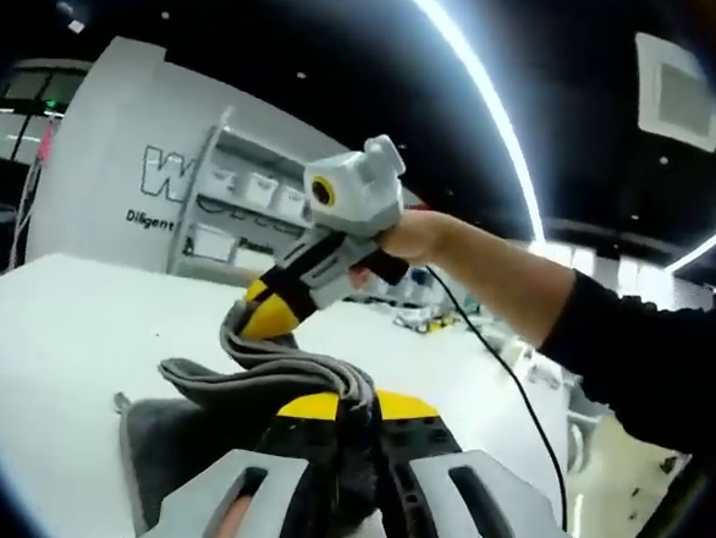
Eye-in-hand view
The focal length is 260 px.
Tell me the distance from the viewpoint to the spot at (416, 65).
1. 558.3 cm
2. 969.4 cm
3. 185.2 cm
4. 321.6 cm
3.
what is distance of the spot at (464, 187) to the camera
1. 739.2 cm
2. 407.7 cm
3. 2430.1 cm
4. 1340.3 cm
2.
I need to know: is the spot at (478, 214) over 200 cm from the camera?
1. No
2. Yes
2.
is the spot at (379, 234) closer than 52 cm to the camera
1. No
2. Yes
2.
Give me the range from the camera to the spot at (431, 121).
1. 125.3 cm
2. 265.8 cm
2.
